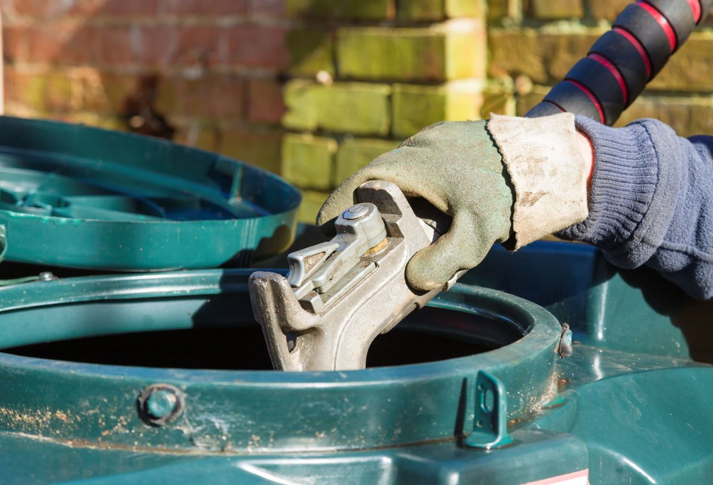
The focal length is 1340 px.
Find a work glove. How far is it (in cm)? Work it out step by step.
Position in the image: (479, 188)
Edge pixels: (316, 220), (581, 167)
Span in the image = sqrt((581 - 316)**2 + (220 - 167)**2) = 270 px
Actual span ~ 20.6 cm
Depth = focal length * actual span / span in the image = 1340 * 20.6 / 270 = 102.2 cm
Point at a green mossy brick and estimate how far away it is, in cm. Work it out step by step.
Position in the image: (410, 53)
Edge pixels: (336, 53), (485, 52)
Span in the image = sqrt((485 - 336)**2 + (53 - 52)**2) = 149 px
Actual span ~ 20.7 cm
Depth = focal length * actual span / span in the image = 1340 * 20.7 / 149 = 186.2 cm
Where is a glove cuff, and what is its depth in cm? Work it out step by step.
Position in the image: (542, 172)
Edge pixels: (530, 118), (553, 231)
Span in the image = sqrt((553 - 530)**2 + (231 - 118)**2) = 115 px
Actual span ~ 8.9 cm
Depth = focal length * actual span / span in the image = 1340 * 8.9 / 115 = 103.7 cm
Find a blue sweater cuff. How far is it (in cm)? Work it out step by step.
Position in the image: (619, 192)
Edge pixels: (617, 264), (620, 129)
Span in the image = sqrt((620 - 617)**2 + (264 - 129)**2) = 135 px
Actual span ~ 11.0 cm
Depth = focal length * actual span / span in the image = 1340 * 11.0 / 135 = 109.2 cm
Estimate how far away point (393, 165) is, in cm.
100.9
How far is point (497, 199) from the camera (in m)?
1.005
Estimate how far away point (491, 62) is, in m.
1.881
